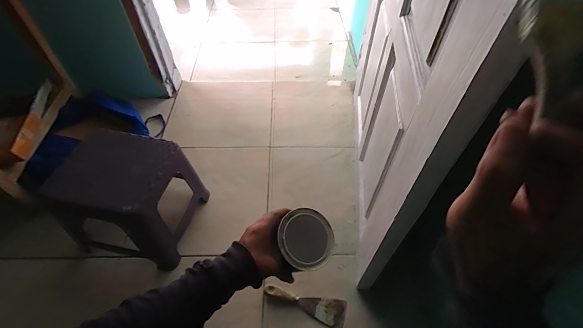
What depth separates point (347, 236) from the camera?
883 millimetres

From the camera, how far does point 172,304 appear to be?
411mm

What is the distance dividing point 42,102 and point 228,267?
0.988 metres

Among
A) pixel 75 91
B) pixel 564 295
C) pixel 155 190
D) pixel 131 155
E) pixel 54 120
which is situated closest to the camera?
pixel 564 295

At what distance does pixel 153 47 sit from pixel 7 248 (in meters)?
0.796

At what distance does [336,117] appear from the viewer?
47.00 inches

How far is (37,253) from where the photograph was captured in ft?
3.021

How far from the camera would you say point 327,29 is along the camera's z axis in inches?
98.47

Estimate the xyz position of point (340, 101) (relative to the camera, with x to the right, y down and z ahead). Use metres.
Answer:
(0.198, -0.255, 1.246)

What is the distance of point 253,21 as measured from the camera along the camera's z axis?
1918 mm

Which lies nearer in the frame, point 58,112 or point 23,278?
point 23,278

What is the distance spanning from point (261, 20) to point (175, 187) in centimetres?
136.5

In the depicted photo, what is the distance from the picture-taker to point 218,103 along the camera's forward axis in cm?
126.7

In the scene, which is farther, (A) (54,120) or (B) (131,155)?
(A) (54,120)

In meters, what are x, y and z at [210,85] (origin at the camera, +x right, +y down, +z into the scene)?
(-0.360, -0.348, 1.363)

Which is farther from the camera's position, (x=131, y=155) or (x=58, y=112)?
(x=58, y=112)

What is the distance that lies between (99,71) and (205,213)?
0.818 meters

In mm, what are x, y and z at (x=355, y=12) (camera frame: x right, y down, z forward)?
(342, -811, 1639)

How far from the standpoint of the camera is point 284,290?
77.9 cm

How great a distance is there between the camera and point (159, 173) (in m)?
0.731

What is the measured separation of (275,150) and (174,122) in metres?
0.440

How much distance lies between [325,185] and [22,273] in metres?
0.953

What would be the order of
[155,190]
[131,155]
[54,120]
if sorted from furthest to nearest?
[54,120] > [131,155] > [155,190]
